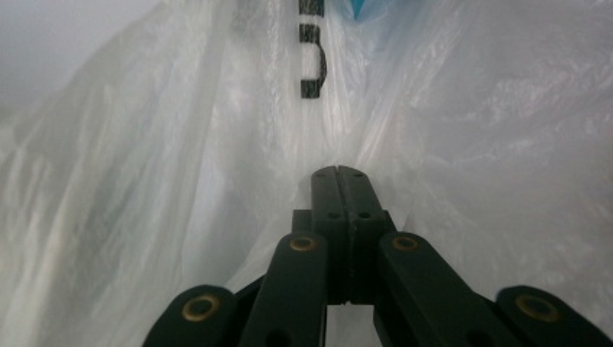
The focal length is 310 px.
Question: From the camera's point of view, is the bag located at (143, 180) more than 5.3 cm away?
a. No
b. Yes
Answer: b.

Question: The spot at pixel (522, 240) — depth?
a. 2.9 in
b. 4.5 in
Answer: b.

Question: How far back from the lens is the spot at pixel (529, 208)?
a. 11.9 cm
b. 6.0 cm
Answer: a.

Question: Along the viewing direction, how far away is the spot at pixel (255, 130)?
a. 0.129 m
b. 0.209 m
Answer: a.

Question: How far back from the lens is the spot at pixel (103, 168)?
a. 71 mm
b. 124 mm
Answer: b.

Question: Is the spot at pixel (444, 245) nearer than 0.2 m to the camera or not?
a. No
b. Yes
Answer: b.

